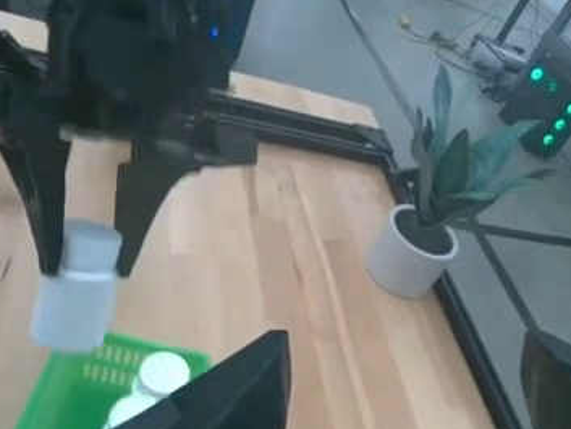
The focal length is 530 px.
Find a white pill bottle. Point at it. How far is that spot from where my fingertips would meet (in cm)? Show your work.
Where the fingertips would meet: pixel (398, 365), depth: about 10.9 cm
White pill bottle: pixel (71, 301), depth: about 29.1 cm
Forward = object depth - fingertip depth = 29.1 - 10.9 = 18.2 cm
Right of the fingertips: about -16.4 cm
Down from the fingertips: about -0.4 cm
Total distance = sqrt(forward^2 + right^2 + down^2) = sqrt(18.2^2 + (-16.4)^2 + (-0.4)^2) = 24.5 cm
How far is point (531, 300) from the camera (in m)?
2.411
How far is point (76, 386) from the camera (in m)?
0.424
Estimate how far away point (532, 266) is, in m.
2.621
